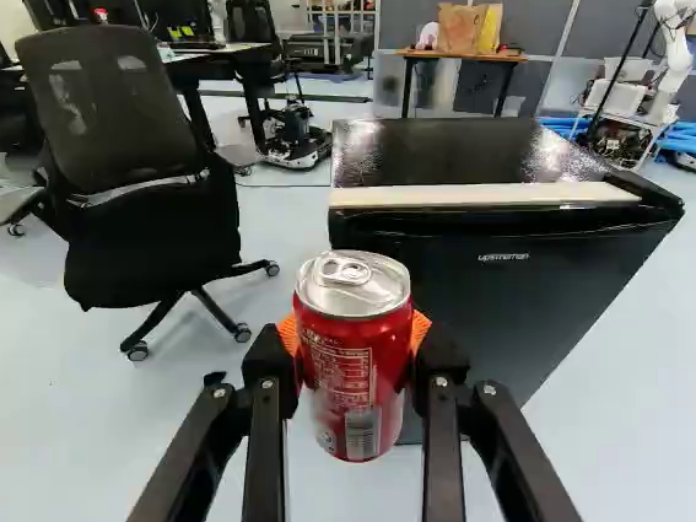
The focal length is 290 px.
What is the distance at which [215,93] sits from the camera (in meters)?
4.417

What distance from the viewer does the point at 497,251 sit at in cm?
38.8

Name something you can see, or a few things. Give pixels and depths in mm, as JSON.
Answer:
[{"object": "upright red can", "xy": [352, 367], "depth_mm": 125}, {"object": "barcode", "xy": [365, 432], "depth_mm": 146}, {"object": "fridge", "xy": [467, 312], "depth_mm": 474}]

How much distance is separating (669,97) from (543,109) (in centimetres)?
102.7

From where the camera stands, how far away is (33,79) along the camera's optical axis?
66.9 centimetres

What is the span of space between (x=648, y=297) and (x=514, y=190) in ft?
4.935

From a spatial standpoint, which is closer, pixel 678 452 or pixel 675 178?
pixel 678 452

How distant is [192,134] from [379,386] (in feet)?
3.312

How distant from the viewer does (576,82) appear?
8.748 feet

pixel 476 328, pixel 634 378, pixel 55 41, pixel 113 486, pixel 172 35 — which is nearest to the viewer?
pixel 476 328

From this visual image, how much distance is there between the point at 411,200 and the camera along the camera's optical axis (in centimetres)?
38.5

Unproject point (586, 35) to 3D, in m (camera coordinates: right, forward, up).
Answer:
(2.051, 2.419, 1.950)

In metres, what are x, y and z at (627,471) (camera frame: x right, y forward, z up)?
(0.810, 0.796, -0.608)

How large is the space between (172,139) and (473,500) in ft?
4.308

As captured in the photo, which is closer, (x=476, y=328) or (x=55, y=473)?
(x=476, y=328)

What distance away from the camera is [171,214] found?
3.097 feet

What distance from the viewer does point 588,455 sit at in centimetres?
83.4

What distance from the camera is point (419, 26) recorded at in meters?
2.748
